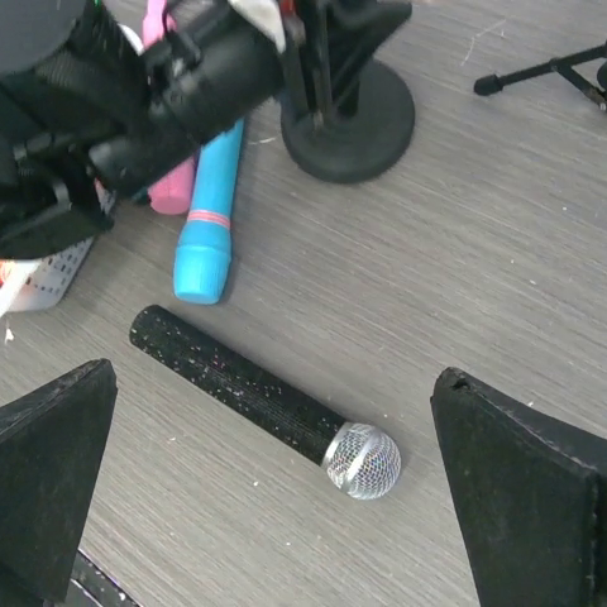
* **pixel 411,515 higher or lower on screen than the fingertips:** Lower.
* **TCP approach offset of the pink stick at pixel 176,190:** 28.7 cm.
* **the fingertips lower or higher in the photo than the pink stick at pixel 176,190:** Lower.
